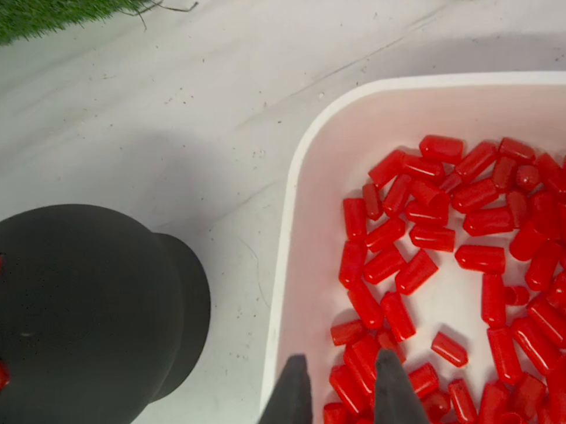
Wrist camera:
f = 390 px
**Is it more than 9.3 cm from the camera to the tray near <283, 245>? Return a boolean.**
true

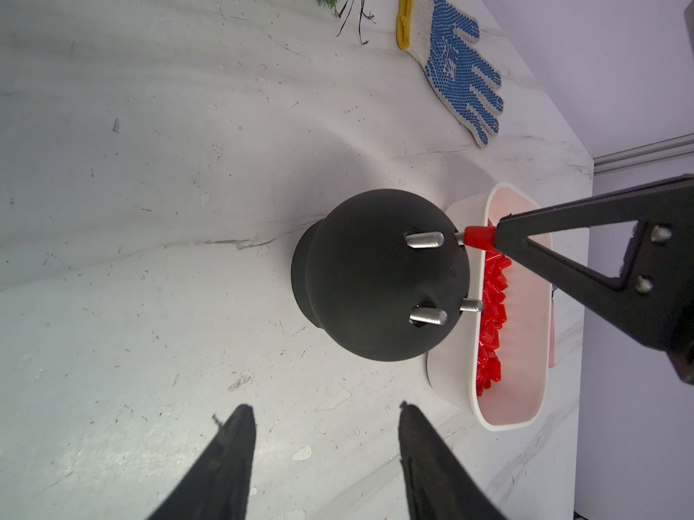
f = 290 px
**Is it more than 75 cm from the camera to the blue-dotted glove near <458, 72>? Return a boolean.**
false

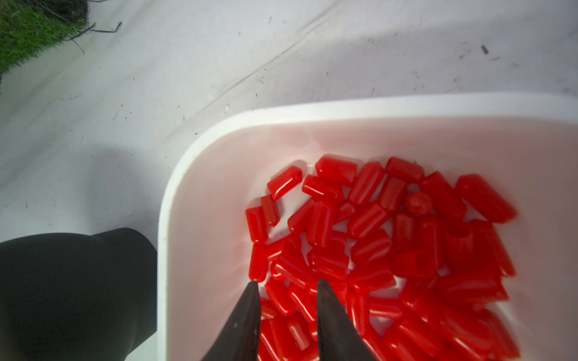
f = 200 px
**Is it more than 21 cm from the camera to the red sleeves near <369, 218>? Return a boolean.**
false

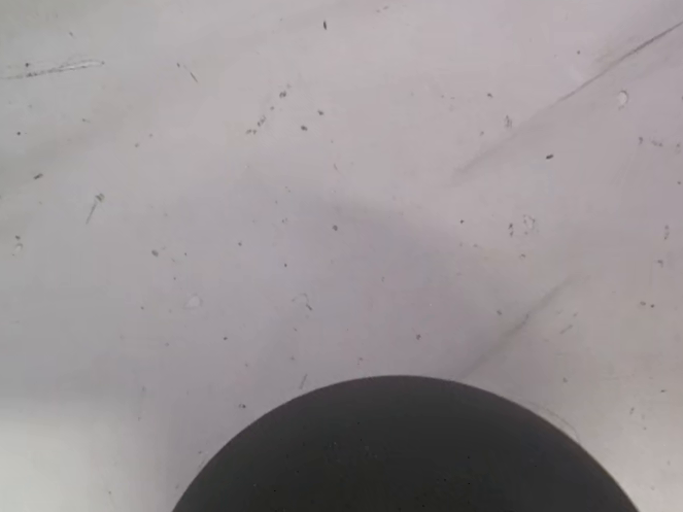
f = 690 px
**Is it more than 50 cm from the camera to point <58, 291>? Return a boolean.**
false

